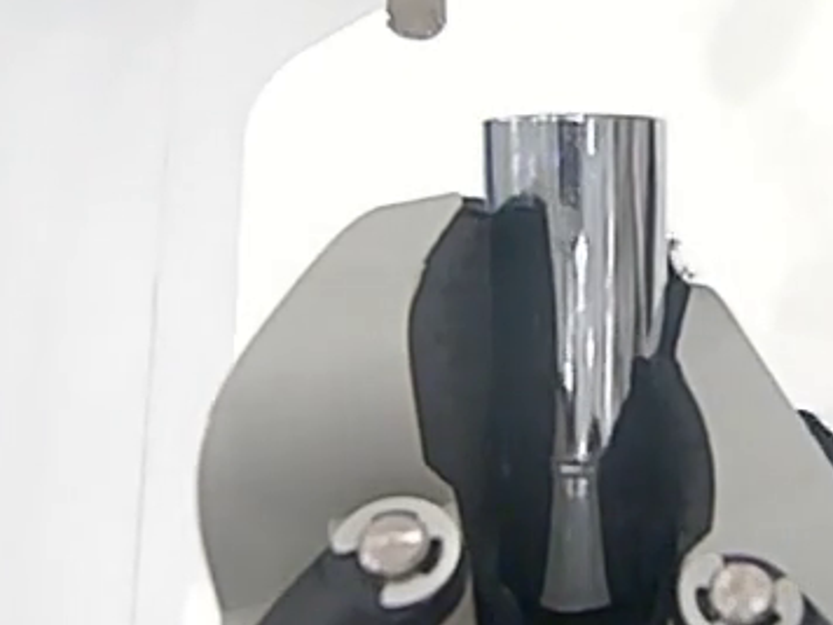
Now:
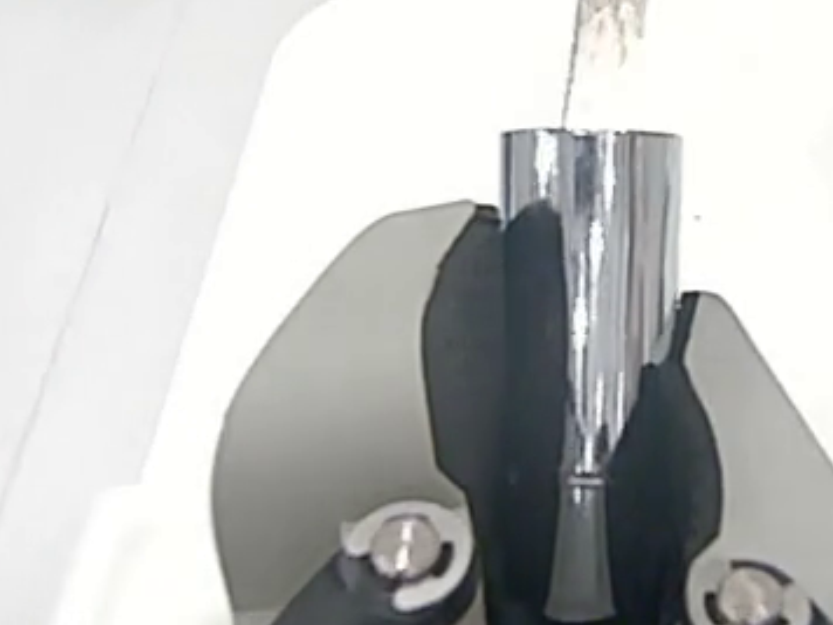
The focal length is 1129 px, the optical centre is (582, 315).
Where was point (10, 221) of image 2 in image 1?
[72, 319]
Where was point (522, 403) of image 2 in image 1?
moved
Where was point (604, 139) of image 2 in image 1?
moved
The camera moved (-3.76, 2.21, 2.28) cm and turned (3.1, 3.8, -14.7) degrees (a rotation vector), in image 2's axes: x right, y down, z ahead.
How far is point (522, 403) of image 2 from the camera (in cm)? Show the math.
Match in image 1: it moved, so can't triangulate
Depth ~ 11.1 cm
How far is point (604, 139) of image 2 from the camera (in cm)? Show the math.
Match in image 1: it moved, so can't triangulate
Depth ~ 11.5 cm
